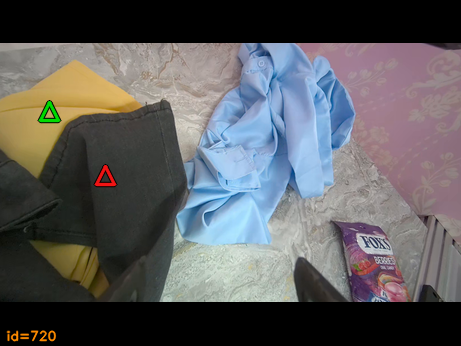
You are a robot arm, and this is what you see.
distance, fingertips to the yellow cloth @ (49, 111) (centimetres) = 23.6
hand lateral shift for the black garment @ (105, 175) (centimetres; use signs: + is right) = -11.1
